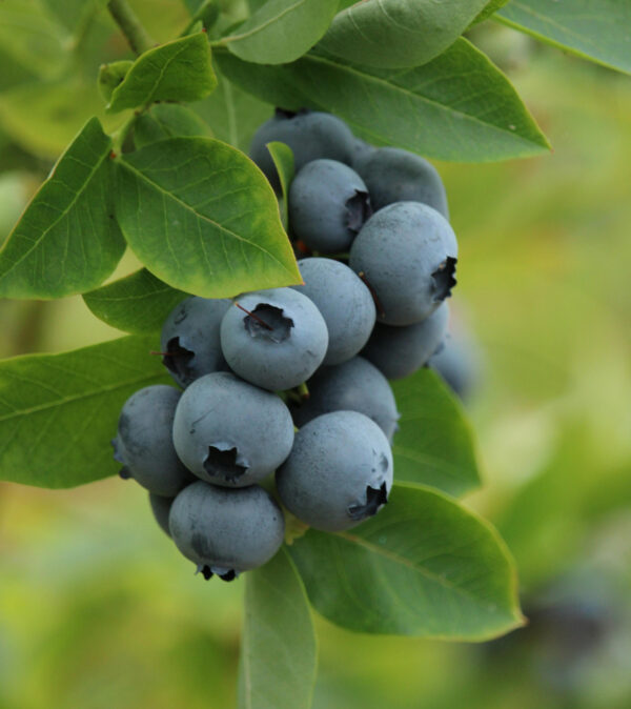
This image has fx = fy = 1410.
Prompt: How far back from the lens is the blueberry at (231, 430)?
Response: 0.176 metres

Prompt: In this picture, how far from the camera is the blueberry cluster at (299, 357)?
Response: 0.177 metres

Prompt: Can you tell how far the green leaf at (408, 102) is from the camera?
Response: 0.196 metres

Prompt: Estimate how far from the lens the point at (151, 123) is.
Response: 0.197 metres

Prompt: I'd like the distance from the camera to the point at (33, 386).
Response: 0.194 metres

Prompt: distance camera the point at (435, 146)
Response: 0.194 metres

